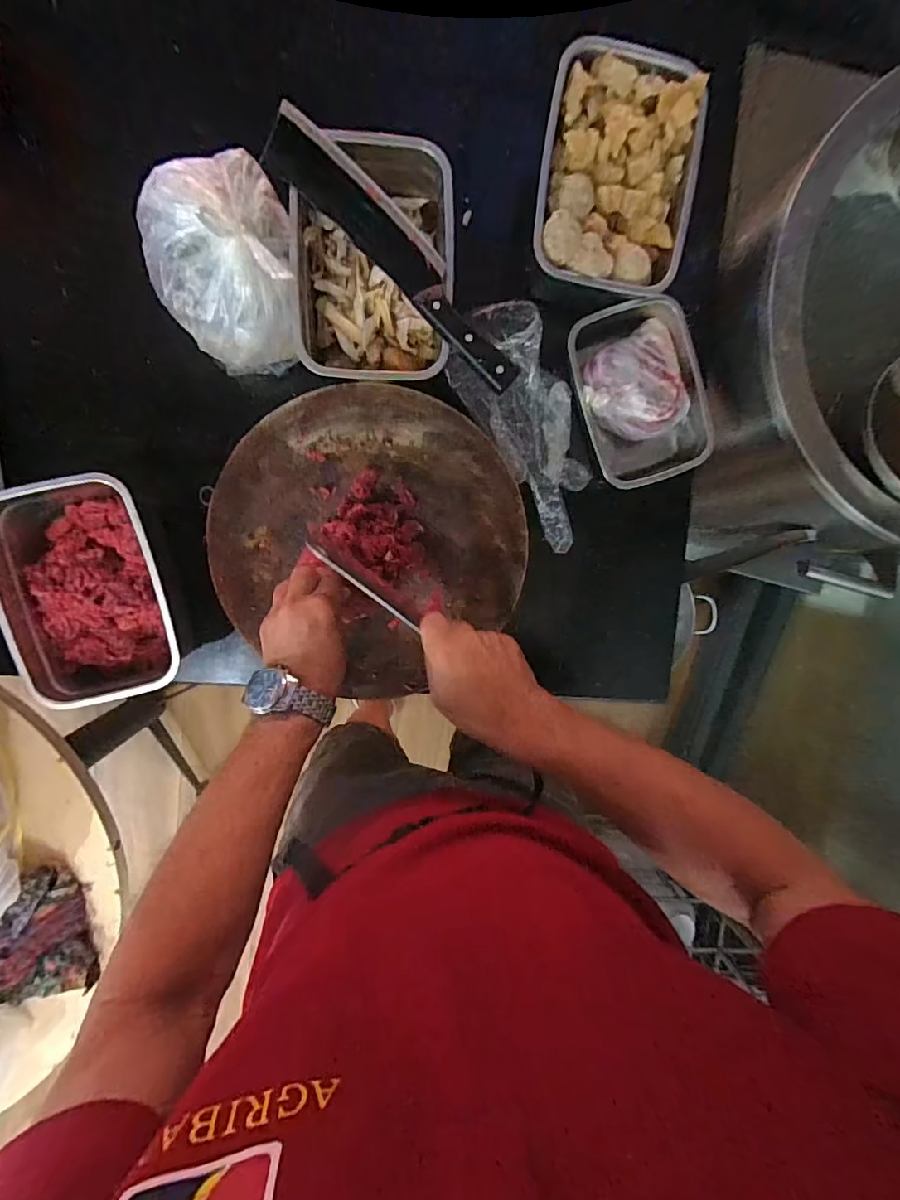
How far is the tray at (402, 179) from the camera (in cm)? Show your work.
Endpoints: (371, 131), (371, 382)
Physical size ≈ 25.0 cm
Apparent size = 382 - 131 = 251 px
Focal length ≈ 510 px
Distance from the camera = focal length * physical size / apparent size = 510 * 25.0 / 251 = 50.8 cm
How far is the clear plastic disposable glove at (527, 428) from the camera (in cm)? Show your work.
Endpoints: (474, 310), (569, 551)
Physical size ≈ 29.3 cm
Apparent size = sqrt((569 - 474)^2 + (551 - 310)^2) = 259 px
Distance from the camera = focal length * physical size / apparent size = 510 * 29.3 / 259 = 57.7 cm
